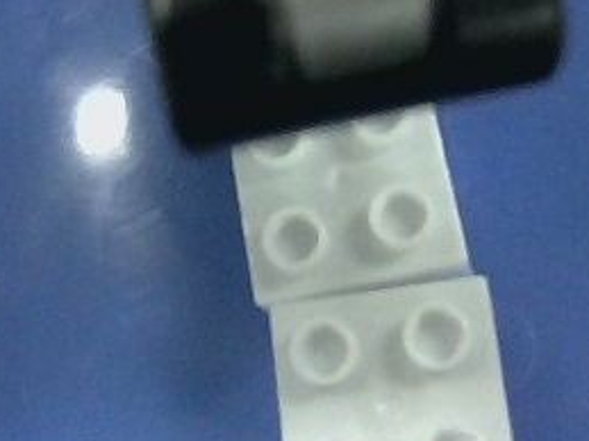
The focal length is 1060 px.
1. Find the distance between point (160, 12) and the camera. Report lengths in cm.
7 centimeters.
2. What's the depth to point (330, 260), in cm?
Looks like 16 centimeters.
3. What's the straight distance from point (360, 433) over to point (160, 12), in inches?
4 inches or so.
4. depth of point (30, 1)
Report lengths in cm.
Roughly 20 centimeters from the viewpoint.
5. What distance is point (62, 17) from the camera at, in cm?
Roughly 20 centimeters.
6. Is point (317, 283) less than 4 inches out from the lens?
No.
